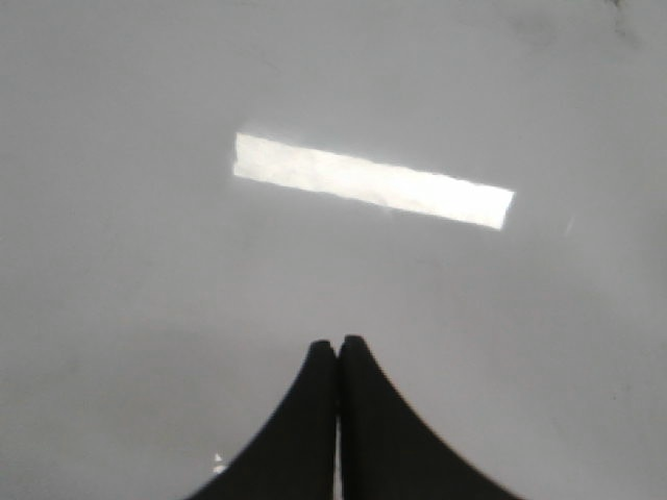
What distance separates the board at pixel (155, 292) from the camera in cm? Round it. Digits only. 21
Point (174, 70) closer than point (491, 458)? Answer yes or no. no
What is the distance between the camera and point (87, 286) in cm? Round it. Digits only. 21
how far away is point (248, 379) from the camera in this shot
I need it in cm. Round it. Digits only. 21
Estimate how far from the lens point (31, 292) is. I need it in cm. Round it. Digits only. 21
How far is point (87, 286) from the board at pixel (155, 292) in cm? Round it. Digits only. 3
